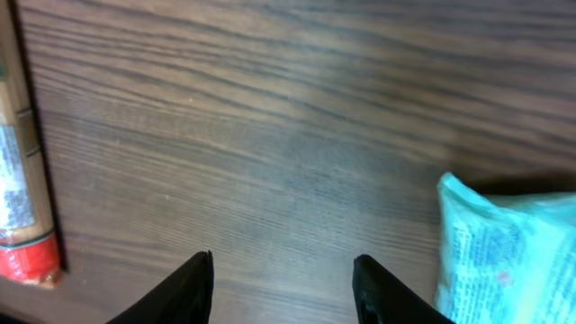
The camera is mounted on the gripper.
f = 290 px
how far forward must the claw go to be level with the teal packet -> about 1.2 inches
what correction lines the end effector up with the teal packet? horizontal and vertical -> 4.2 inches to the right, 1.6 inches down
